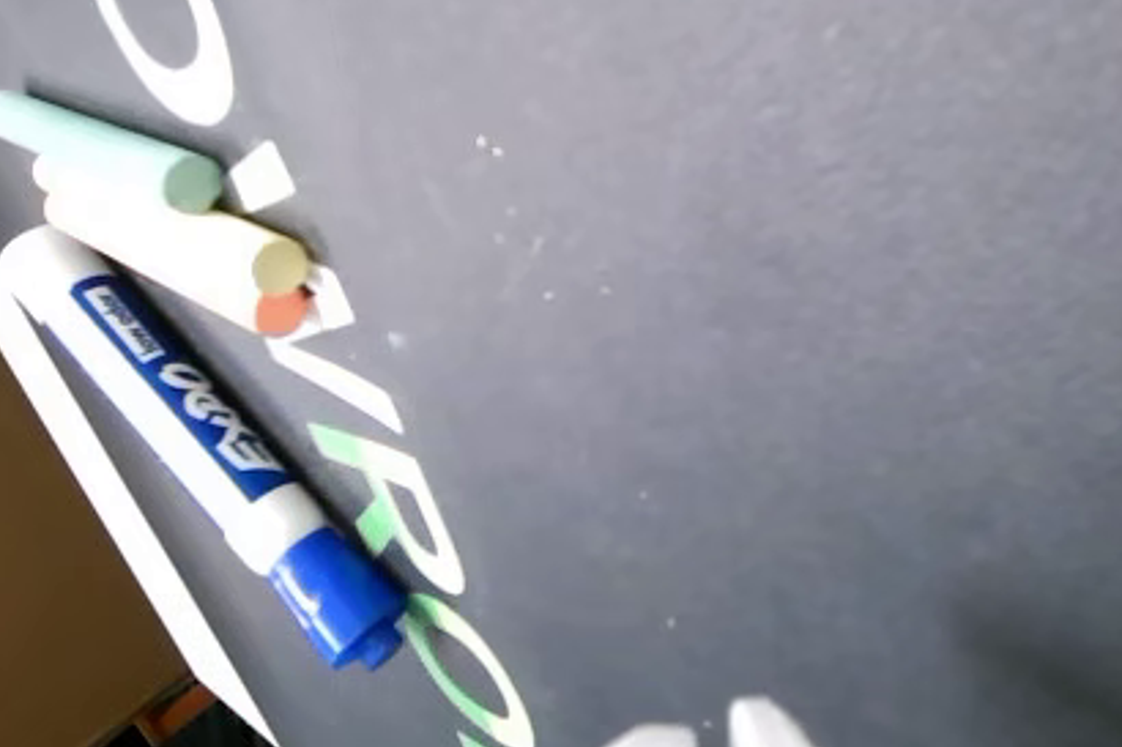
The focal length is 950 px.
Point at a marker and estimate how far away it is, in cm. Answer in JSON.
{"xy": [340, 600], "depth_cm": 18.5}
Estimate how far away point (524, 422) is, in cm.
12.8
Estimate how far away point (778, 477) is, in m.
0.099
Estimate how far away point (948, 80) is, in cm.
6.7
